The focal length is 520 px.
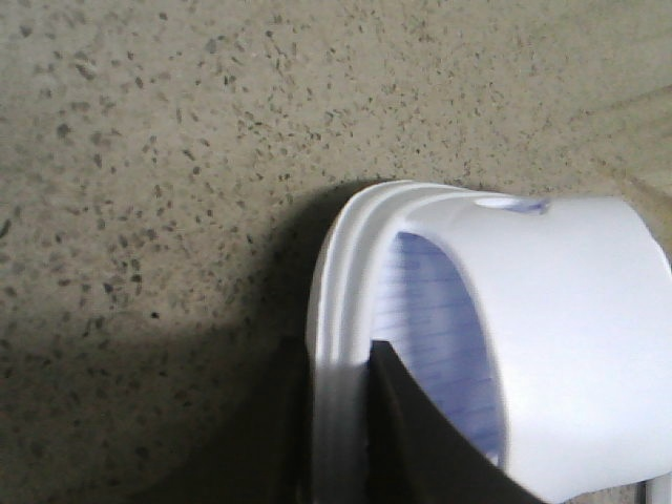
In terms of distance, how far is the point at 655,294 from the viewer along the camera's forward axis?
0.154 metres

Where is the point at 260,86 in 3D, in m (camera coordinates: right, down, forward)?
(-0.021, -0.040, 0.144)

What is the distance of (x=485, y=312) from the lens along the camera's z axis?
12.8 centimetres

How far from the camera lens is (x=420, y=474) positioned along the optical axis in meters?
0.067

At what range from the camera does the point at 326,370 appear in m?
0.101

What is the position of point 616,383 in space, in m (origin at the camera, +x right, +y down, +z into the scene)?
(0.074, 0.040, 0.139)

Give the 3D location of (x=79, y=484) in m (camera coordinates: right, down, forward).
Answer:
(-0.049, 0.048, 0.100)

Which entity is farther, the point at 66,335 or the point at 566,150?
the point at 566,150

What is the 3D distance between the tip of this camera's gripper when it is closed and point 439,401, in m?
0.038

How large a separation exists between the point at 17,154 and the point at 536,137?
0.731ft

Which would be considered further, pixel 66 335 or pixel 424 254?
pixel 424 254

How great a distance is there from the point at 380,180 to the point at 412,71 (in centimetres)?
4.9

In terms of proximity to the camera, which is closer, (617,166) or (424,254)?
(424,254)

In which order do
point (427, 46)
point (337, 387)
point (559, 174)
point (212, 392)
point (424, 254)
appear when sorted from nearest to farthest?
point (337, 387) < point (212, 392) < point (424, 254) < point (427, 46) < point (559, 174)

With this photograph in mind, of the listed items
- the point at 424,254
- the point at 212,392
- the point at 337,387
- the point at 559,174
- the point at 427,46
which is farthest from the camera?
the point at 559,174

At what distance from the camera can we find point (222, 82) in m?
0.136

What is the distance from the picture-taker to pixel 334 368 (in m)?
0.102

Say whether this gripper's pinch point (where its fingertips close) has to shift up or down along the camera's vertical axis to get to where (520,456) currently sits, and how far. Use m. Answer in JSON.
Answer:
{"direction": "down", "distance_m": 0.020}

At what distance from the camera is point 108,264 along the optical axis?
0.110 meters

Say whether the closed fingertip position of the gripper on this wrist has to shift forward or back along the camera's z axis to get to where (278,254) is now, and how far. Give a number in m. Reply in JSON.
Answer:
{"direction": "forward", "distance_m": 0.023}

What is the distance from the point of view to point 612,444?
0.137 metres

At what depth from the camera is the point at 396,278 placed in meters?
0.142

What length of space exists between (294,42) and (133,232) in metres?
0.077

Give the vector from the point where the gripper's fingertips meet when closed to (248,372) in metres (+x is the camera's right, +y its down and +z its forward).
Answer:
(-0.021, 0.002, 0.012)

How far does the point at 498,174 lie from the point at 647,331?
0.312 feet

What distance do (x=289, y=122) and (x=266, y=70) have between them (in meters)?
0.015

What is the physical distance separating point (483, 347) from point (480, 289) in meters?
0.017
